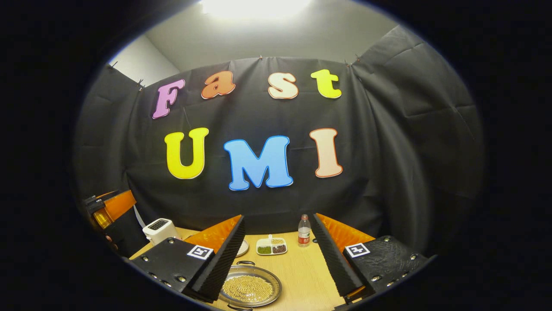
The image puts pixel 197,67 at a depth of 659 mm.
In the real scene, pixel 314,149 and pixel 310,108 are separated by 271 mm, point to point.
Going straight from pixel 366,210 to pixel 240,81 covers 1208 mm.
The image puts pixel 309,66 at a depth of 725 mm.
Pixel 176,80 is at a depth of 648 mm.
